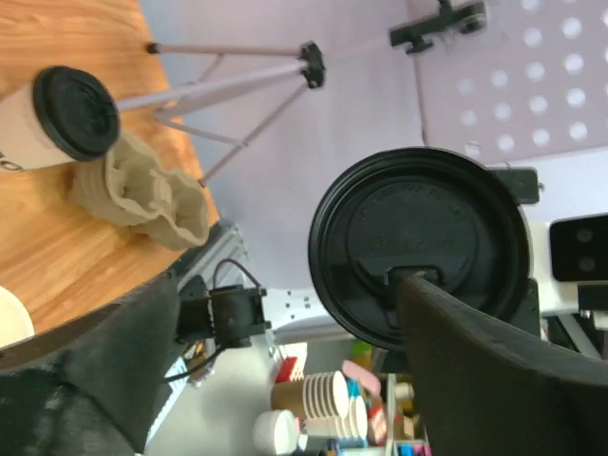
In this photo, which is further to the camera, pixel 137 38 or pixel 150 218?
pixel 137 38

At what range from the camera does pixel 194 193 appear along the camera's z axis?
24.19 inches

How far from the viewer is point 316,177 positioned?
0.825 meters

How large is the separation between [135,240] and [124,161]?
124mm

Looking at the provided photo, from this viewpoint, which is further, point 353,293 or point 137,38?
point 137,38

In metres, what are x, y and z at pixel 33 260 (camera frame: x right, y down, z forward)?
(-0.287, 0.035, 0.424)

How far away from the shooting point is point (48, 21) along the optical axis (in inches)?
20.08

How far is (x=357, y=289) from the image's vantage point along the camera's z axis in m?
0.189

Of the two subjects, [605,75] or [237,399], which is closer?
[605,75]

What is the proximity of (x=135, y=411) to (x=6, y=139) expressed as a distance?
1.236 ft

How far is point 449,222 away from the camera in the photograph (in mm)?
186

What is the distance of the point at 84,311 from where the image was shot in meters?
0.474

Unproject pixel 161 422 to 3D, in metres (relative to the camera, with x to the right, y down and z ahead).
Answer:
(-0.197, 0.268, 0.554)

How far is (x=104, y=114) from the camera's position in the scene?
0.401 meters

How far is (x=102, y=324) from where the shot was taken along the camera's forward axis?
90 millimetres

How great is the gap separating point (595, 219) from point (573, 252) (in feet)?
0.076

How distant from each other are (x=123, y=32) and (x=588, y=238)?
2.276 ft
